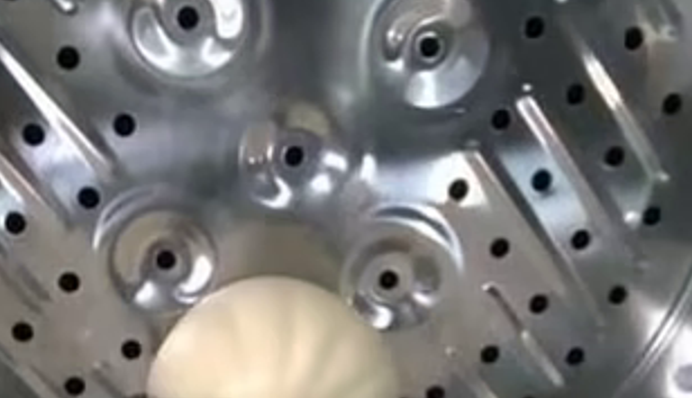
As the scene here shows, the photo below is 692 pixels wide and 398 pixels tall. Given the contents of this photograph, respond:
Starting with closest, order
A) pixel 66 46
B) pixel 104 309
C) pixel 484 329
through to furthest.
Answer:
pixel 66 46, pixel 104 309, pixel 484 329

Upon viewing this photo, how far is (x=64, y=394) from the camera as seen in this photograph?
0.752ft

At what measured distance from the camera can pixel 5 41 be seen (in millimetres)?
203

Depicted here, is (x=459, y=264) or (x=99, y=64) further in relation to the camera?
(x=459, y=264)

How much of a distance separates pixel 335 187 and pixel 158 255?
0.060m

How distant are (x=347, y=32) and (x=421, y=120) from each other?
3.5 centimetres

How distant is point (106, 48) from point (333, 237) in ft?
0.293

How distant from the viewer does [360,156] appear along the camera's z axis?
0.753 feet

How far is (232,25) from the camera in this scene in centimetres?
21.3

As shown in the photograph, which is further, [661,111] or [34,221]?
[661,111]

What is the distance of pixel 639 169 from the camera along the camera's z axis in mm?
248

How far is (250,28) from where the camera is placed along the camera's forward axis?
0.215 metres

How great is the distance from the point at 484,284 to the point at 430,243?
0.92 inches

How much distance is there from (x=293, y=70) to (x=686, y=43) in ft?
0.393

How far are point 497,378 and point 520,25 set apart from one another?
0.376 feet

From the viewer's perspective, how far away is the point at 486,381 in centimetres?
25.5

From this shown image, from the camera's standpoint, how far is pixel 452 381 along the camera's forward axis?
0.828 ft

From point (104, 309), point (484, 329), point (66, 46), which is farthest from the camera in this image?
point (484, 329)

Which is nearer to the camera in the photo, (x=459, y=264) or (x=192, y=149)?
(x=192, y=149)

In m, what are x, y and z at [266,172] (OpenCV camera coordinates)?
(-0.025, -0.008, 0.225)

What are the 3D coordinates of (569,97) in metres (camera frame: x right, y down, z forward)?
(0.068, -0.031, 0.242)

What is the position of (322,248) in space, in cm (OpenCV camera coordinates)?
(-0.8, 1.6, 23.3)

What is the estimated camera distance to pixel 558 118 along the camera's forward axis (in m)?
0.240
